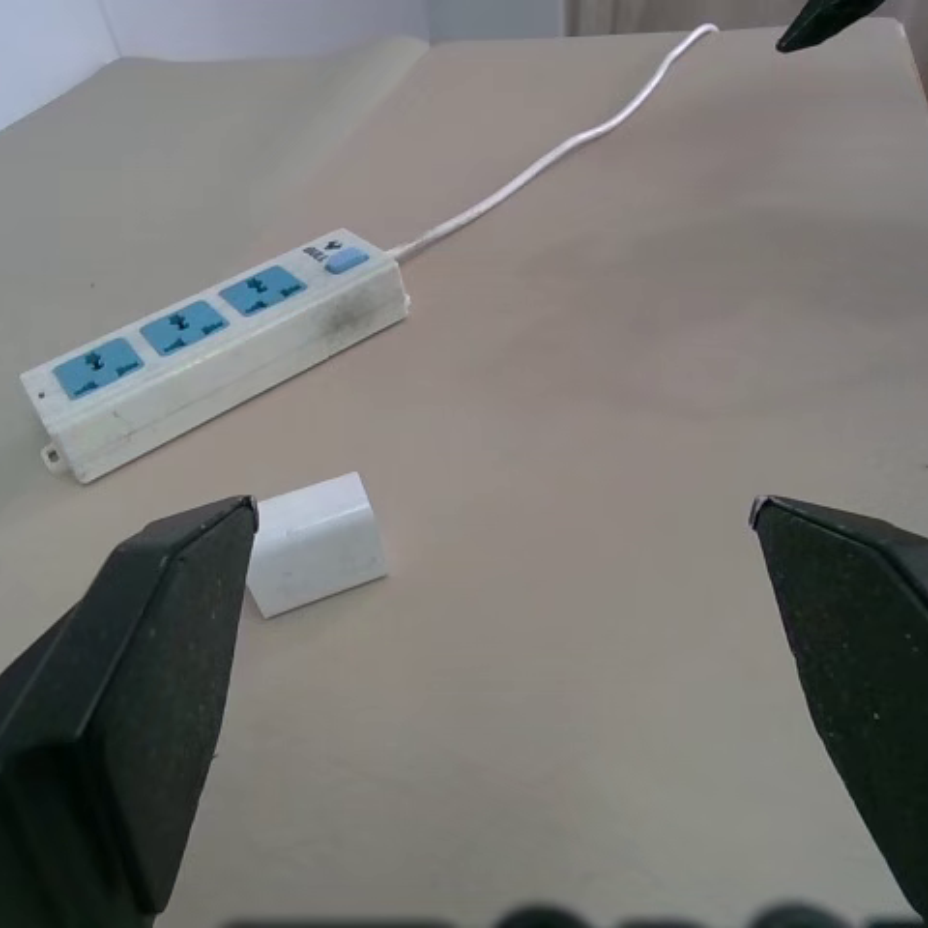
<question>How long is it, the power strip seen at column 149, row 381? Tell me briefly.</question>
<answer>168 millimeters.</answer>
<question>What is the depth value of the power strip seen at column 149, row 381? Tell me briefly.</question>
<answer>Approximately 322 millimeters.</answer>
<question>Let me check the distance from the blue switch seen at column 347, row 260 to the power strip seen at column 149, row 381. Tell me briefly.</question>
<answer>It's about 108 millimeters.</answer>
